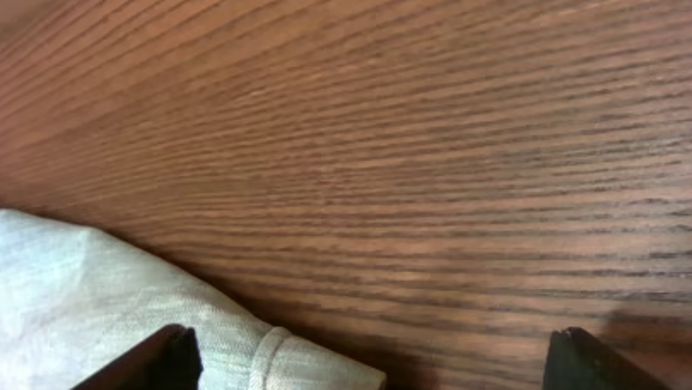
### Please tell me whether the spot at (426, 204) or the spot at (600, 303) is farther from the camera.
the spot at (426, 204)

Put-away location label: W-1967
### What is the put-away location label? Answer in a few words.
W-1967

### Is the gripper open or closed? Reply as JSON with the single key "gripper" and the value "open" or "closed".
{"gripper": "open"}

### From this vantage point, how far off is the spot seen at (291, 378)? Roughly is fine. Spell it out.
six inches

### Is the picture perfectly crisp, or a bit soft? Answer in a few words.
A bit soft

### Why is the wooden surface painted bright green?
The wooden surface isn't green; it is brown with darker grain lines.

